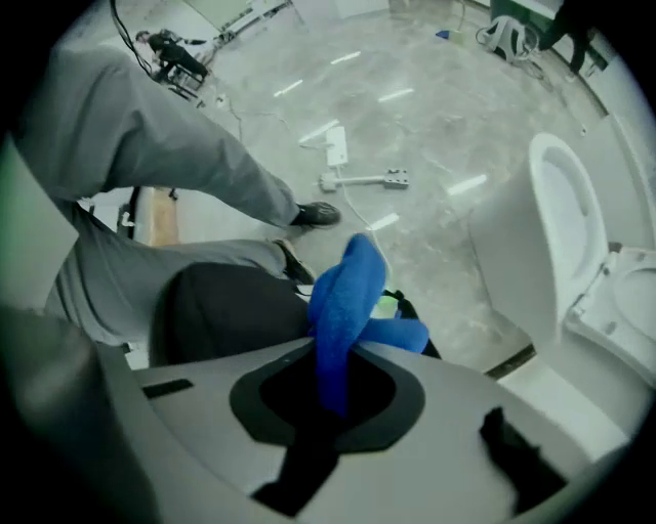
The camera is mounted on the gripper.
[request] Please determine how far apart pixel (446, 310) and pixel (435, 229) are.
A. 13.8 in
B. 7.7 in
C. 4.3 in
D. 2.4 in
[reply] A
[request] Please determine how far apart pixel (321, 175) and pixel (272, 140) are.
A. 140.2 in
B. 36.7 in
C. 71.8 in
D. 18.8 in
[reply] D
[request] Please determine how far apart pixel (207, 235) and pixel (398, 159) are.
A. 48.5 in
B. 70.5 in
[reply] A
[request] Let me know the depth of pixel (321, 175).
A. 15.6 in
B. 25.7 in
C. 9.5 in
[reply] B
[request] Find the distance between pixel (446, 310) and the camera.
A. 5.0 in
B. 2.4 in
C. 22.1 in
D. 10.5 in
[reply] C
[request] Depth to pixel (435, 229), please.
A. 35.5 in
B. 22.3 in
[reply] B
